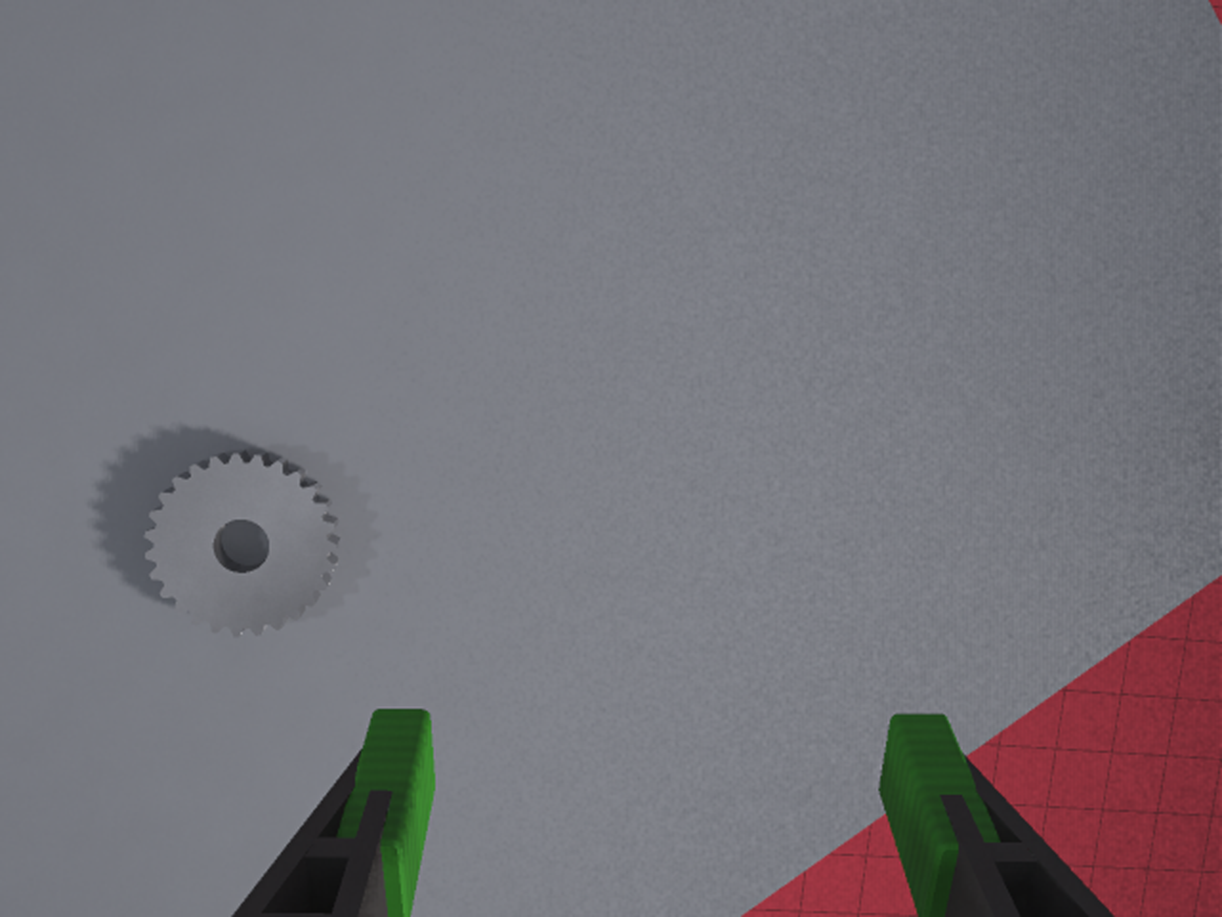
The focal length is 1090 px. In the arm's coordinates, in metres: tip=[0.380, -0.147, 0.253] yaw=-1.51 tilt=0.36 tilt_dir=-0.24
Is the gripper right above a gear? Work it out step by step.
Gear: pixel (207, 562)
Where the gripper would land: (560, 525)
Offset right in the picture: about -0.098 m
Offset up in the picture: about -0.007 m
Picture right, in the arm's axes = (cos(yaw), sin(yaw)) = (cos(-1.51), sin(-1.51)) = (0.061, -0.998)
Picture up, in the arm's axes = (-sin(yaw), cos(yaw)) = (0.998, 0.061)
Move = offset right * picture right + offset up * picture up = -0.098 * (0.061, -0.998) + (-0.007) * (0.998, 0.061) = (-0.013, 0.097) m
New position = tip + move = (0.380, -0.147) + (-0.013, 0.097) = (0.367, -0.050) m
Length of the move = sqrt((-0.013)^2 + 0.097^2) = 0.098 m
Lined up (within 0.02 m)? 0.098 >= 0.02, so no
